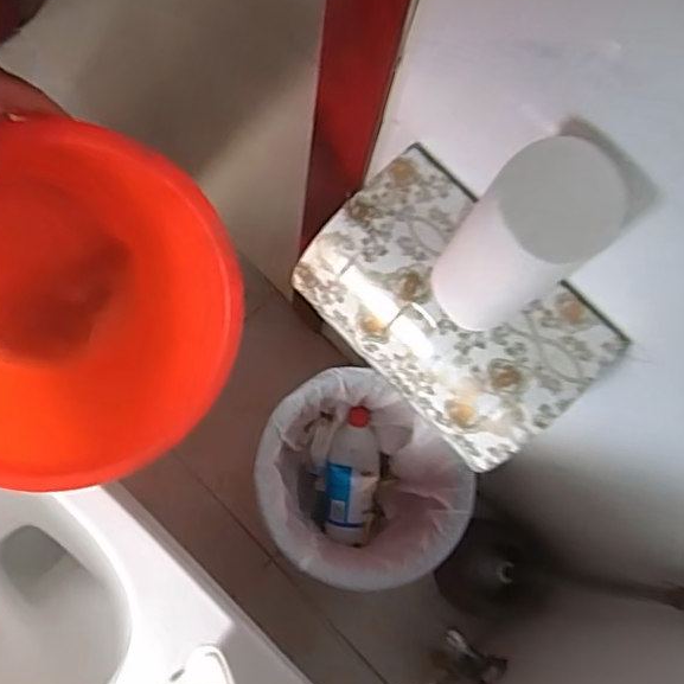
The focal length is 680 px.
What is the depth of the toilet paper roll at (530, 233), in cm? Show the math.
Opposite edges: (433, 302), (615, 162)
True size ≈ 13.1 cm
Size in pixels = sqrt((615 - 433)^2 + (302 - 162)^2) = 230 px
Depth = focal length * true size / size in pixels = 680 * 13.1 / 230 = 38.7 cm
